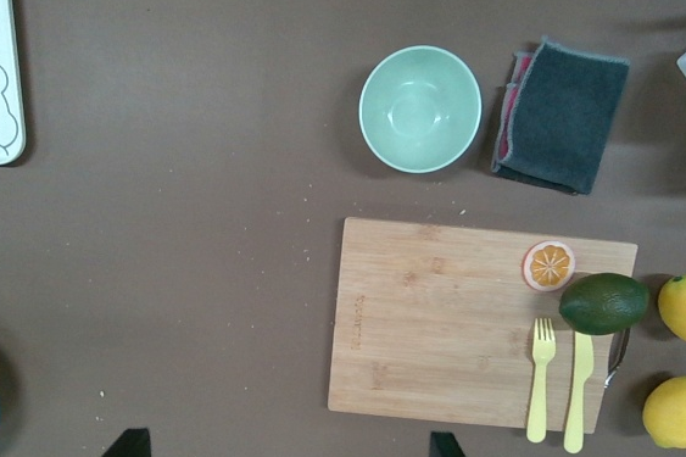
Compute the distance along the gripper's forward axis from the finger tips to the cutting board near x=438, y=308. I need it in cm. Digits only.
37.7
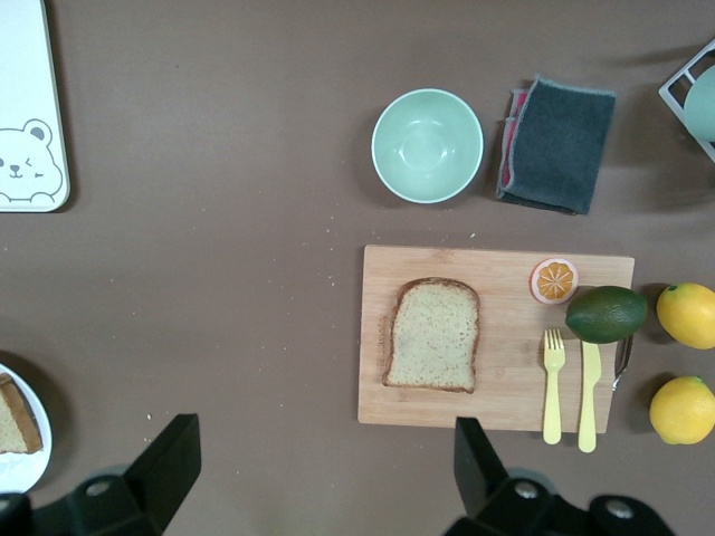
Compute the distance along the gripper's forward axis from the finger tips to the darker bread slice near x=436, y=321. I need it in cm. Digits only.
36.8
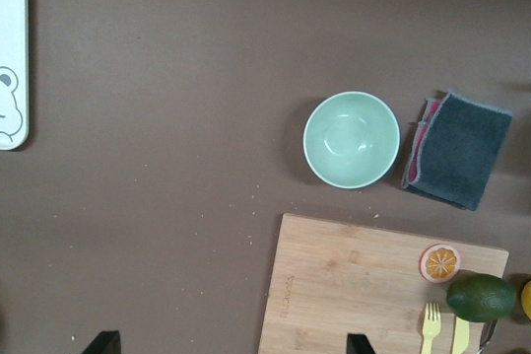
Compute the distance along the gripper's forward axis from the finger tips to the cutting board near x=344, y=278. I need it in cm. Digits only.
37.6
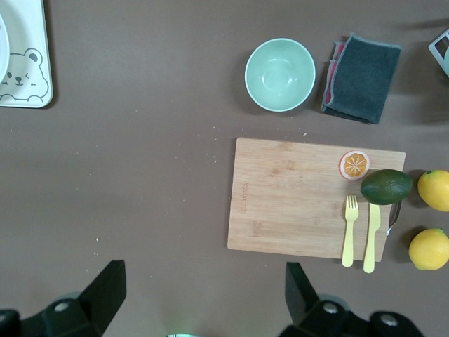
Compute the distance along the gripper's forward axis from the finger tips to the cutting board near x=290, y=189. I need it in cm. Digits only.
37.6
